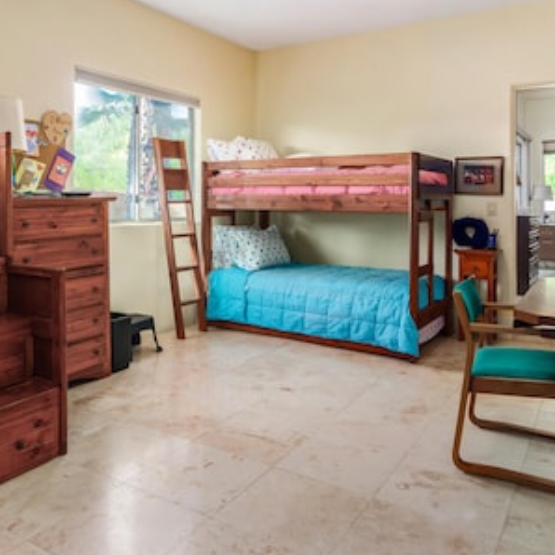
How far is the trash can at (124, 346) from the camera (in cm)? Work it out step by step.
Endpoints: (122, 313), (122, 370)
True size: about 39.2 cm
Size in the image = 370 - 313 = 57 px
Focal length: about 540 px
Distance from the camera = focal length * true size / size in the image = 540 * 39.2 / 57 = 371.4 cm
